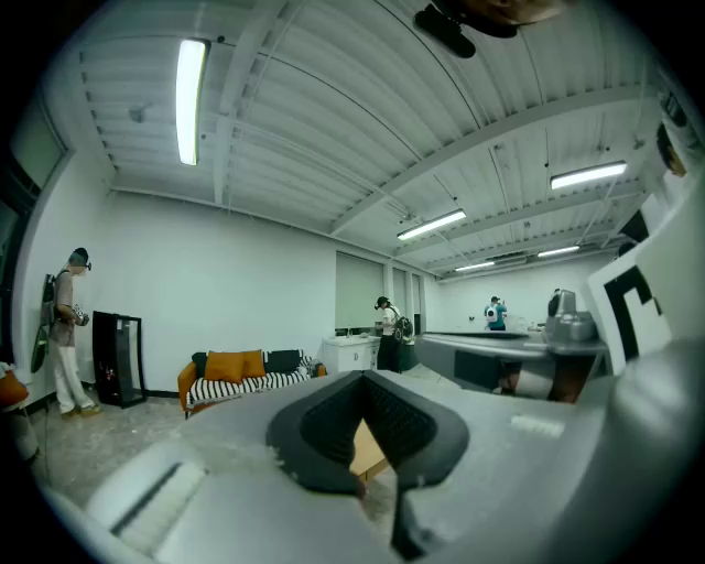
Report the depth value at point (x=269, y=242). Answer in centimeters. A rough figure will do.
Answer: 233
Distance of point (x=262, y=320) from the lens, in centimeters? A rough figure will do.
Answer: 212
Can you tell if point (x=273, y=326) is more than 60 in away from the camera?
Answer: Yes
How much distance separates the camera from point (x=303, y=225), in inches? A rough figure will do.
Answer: 100
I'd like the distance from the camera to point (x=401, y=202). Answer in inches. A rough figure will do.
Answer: 85
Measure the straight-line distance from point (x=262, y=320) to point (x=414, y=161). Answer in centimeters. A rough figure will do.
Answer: 274
